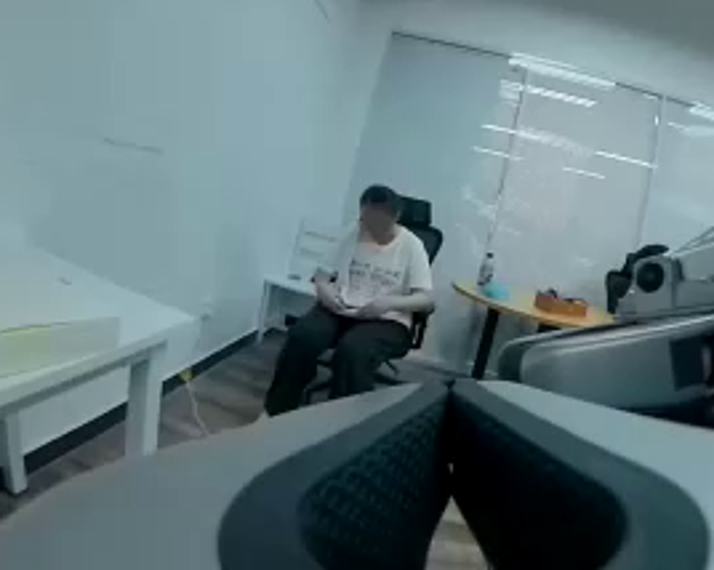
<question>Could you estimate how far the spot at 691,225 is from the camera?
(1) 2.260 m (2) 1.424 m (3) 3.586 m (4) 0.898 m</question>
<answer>(1)</answer>
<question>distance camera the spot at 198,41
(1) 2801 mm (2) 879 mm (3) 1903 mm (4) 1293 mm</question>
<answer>(4)</answer>
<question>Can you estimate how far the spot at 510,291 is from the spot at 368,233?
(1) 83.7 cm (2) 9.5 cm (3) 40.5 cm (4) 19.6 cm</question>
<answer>(1)</answer>
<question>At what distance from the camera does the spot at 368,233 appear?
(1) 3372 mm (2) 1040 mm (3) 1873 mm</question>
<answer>(3)</answer>
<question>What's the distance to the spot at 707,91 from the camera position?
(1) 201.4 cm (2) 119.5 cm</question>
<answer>(1)</answer>
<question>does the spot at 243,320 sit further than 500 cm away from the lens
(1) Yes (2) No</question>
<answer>(2)</answer>
